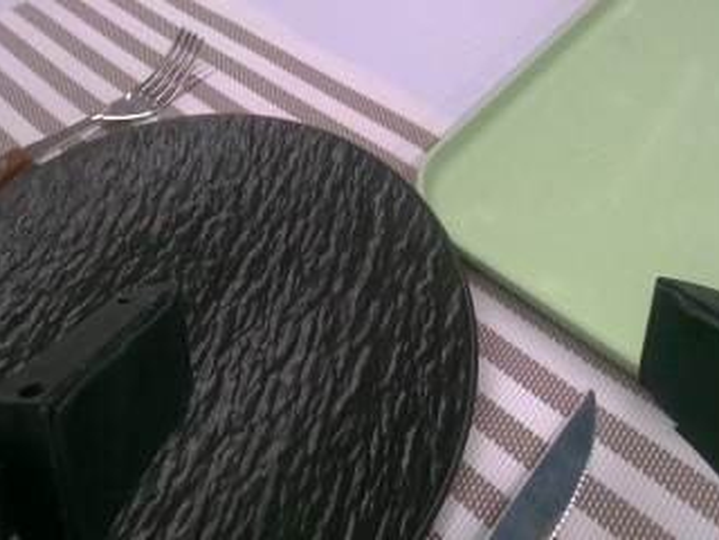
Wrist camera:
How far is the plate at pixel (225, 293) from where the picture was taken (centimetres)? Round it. 19 centimetres.
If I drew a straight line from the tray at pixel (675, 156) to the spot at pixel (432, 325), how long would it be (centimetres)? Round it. 15 centimetres.
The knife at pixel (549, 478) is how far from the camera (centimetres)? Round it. 15 centimetres.
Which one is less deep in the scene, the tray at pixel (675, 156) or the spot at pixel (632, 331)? The spot at pixel (632, 331).
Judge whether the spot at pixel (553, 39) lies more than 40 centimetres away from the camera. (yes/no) No.
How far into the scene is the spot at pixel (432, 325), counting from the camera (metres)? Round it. 0.16 metres.
